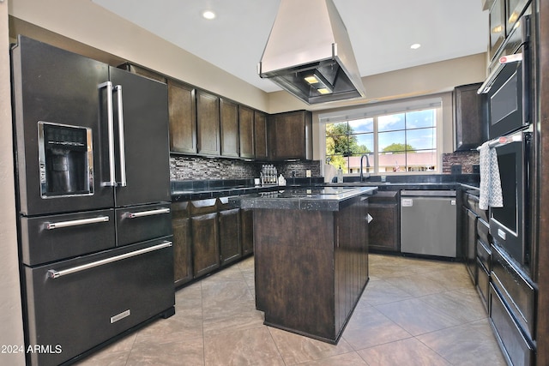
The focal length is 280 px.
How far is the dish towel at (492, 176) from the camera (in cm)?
159.1
